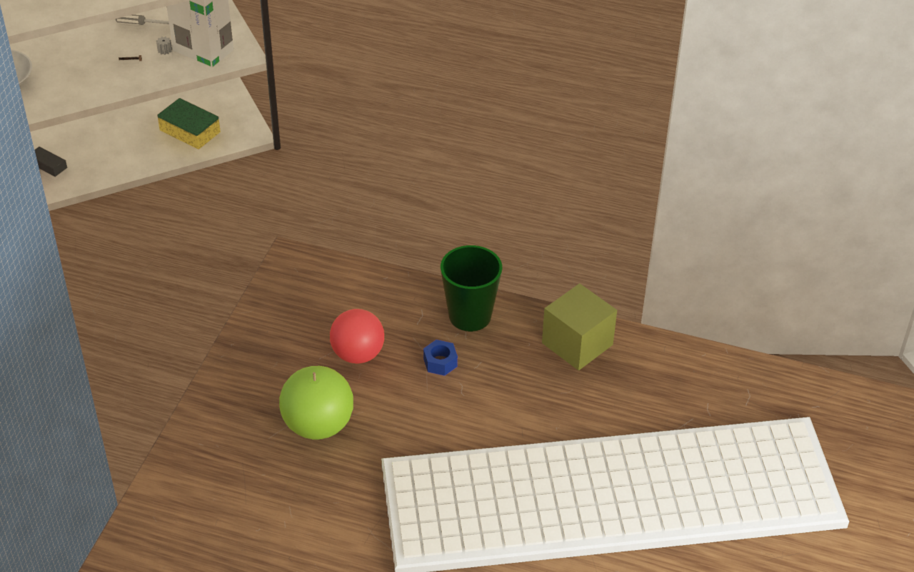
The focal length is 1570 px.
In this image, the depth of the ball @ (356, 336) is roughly 1.61 m.
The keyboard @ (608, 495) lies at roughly 1.51 m from the camera.
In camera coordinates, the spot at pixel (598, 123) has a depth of 3.09 m.
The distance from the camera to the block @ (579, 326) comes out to 1.61 m.
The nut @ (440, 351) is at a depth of 1.65 m.
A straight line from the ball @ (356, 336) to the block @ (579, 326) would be 0.23 m long.
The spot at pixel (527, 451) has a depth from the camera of 1.54 m.
